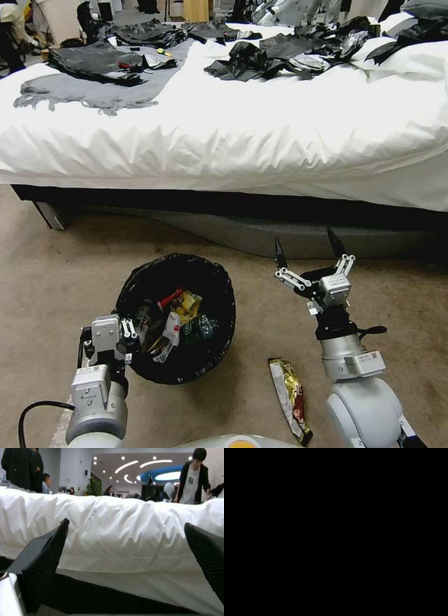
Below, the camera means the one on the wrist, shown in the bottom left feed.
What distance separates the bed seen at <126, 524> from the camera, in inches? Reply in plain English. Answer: Approximately 15.6 inches.
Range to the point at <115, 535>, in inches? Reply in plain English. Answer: It's roughly 15.6 inches from the lens.
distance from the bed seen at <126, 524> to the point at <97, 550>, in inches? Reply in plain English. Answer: The distance is about 4.2 inches.
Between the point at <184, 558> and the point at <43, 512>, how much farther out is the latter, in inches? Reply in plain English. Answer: Approximately 6.3 inches.
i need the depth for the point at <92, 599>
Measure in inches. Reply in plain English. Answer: Close to 20.1 inches.
